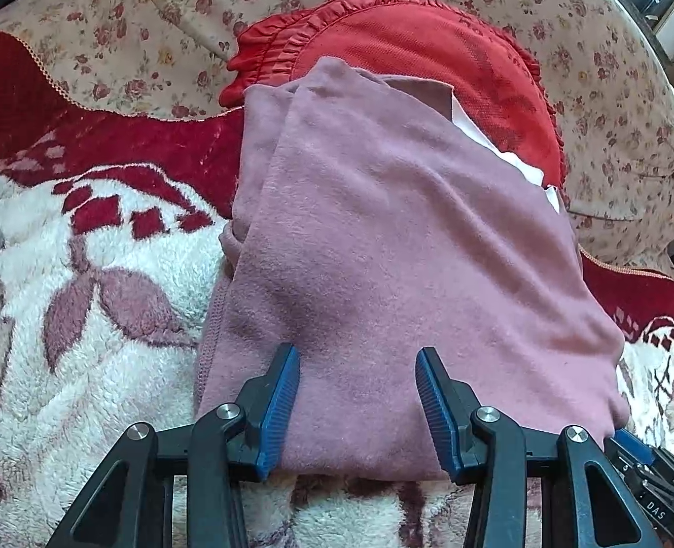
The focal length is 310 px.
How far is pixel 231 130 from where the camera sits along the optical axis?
0.203 m

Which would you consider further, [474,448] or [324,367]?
[324,367]

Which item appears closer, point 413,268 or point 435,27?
point 413,268

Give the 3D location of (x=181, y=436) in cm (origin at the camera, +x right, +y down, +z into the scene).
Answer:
(-4.4, 4.4, 7.0)

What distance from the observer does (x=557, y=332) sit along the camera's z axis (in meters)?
0.199

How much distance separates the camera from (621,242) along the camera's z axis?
1.428ft

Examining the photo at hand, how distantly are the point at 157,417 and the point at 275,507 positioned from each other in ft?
0.179

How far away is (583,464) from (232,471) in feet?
0.286

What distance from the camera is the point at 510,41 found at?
0.822ft

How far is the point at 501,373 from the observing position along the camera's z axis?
156 mm

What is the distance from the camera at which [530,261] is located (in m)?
0.206

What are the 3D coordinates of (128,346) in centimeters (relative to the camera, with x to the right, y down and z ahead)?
(-8.8, 2.9, 10.7)

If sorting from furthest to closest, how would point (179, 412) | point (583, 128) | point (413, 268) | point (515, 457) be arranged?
1. point (583, 128)
2. point (413, 268)
3. point (179, 412)
4. point (515, 457)

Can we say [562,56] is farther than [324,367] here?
Yes

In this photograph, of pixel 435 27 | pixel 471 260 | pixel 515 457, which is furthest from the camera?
pixel 435 27

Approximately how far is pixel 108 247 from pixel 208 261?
5.5 cm

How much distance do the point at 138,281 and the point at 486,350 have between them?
18.5 centimetres

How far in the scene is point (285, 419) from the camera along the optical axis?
88 millimetres

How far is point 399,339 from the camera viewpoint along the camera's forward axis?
137 mm

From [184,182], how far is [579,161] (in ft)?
1.789

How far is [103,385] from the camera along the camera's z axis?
9.3cm

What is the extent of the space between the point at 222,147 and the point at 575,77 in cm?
53.5

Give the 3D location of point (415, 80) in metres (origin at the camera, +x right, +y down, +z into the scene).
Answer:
(0.059, -0.153, 0.206)
